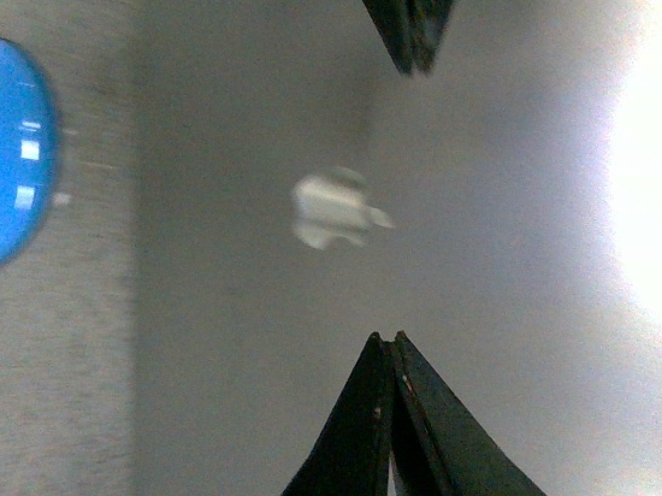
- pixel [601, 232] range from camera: 152 mm
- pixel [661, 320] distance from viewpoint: 142 mm
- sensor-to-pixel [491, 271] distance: 170 mm
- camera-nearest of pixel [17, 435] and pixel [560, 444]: pixel [560, 444]
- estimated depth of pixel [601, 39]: 151 mm
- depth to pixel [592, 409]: 149 mm
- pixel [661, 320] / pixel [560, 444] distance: 50 mm
